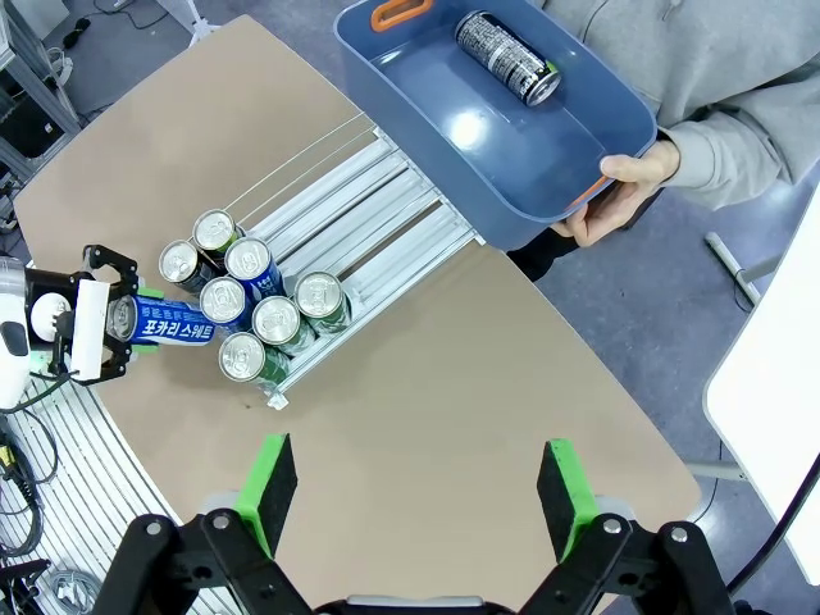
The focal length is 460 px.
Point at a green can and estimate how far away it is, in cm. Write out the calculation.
Pixel: (323, 301)
Edge pixels: (304, 313), (343, 292)
Span in pixels = √((343 - 304)² + (313 - 292)²) = 44 px
Physical span ≈ 4.7 cm
Depth = focal length × physical span / span in pixels = 460 × 4.7 / 44 = 49.1 cm
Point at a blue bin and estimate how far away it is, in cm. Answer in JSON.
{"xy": [514, 163], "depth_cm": 44.6}
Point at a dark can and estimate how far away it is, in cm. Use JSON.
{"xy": [516, 64], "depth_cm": 41.9}
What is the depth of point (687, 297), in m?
1.608
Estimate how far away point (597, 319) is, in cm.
157.5
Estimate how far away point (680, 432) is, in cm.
150.6
